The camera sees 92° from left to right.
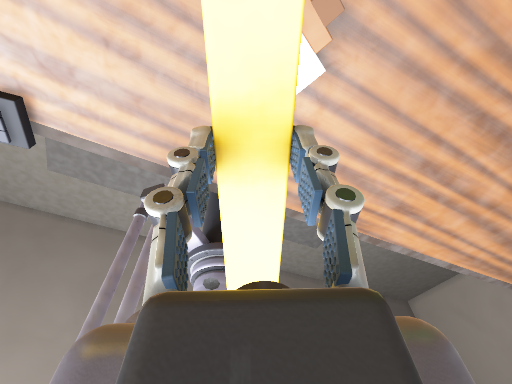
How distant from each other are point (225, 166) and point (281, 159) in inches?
1.34

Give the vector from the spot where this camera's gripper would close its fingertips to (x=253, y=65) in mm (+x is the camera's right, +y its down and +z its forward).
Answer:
(0, -42, -20)

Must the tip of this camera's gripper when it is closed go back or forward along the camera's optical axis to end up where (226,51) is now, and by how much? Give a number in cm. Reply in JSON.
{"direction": "back", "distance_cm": 2.3}

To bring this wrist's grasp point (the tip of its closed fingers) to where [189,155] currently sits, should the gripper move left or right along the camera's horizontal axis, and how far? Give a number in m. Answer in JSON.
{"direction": "left", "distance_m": 0.031}

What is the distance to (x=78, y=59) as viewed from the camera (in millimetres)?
359

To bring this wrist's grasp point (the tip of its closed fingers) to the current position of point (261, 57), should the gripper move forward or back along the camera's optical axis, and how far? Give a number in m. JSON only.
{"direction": "back", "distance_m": 0.022}

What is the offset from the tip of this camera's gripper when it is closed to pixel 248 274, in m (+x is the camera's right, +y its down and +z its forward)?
(-0.005, 0.088, 0.064)

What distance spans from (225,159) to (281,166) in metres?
0.034

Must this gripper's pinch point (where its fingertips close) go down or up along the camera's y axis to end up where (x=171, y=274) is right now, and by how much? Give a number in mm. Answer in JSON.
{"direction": "down", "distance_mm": 44}

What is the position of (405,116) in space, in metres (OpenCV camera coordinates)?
(0.264, -0.133, 0.432)

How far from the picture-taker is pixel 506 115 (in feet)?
1.430

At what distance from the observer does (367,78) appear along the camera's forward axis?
388 millimetres

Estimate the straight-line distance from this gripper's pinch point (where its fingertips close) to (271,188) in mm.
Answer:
27

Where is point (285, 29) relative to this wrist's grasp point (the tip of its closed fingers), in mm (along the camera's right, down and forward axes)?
(15, -54, -29)

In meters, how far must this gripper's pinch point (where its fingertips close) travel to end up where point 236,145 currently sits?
0.012

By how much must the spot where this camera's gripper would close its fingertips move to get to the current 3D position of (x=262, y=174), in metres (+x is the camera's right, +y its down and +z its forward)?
(0.006, 0.009, 0.012)

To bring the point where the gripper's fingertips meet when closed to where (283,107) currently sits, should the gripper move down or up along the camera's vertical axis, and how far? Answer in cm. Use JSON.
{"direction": "up", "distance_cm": 2.5}

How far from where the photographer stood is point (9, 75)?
0.371 metres

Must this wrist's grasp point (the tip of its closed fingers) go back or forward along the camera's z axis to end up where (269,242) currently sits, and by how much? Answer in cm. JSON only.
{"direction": "forward", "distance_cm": 4.4}

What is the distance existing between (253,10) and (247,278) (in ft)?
0.594
